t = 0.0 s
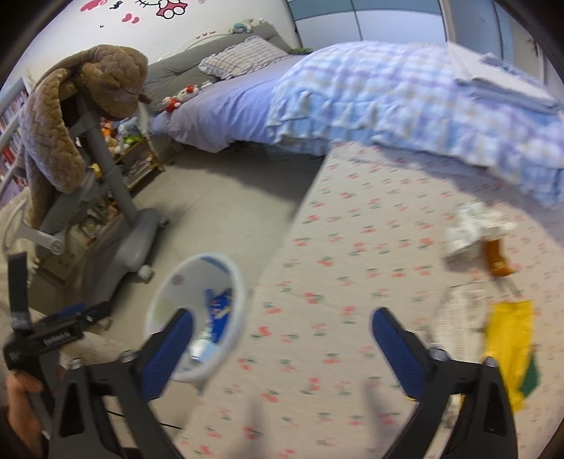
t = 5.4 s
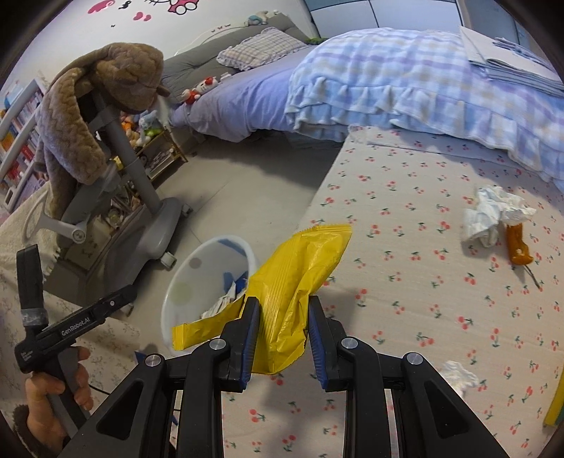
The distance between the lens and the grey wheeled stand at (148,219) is 93.0 centimeters.
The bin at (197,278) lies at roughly 35.5 centimeters from the camera.
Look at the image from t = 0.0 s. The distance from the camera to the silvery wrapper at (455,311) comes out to 16.8 centimeters.
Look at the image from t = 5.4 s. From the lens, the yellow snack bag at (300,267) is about 12.5 centimeters away.
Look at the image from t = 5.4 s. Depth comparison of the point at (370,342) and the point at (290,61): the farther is the point at (290,61).
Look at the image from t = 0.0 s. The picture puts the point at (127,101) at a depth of 46.1 centimeters.
